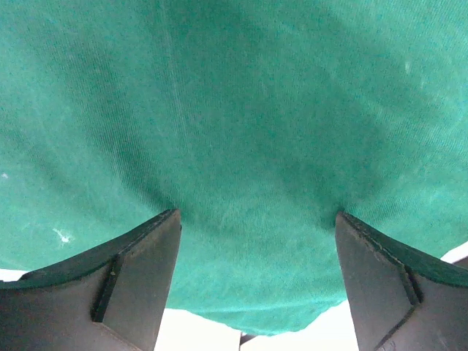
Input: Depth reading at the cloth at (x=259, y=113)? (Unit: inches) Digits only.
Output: 5
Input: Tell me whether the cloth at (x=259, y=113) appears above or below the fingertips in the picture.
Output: above
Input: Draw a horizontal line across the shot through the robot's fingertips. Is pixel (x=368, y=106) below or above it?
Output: above
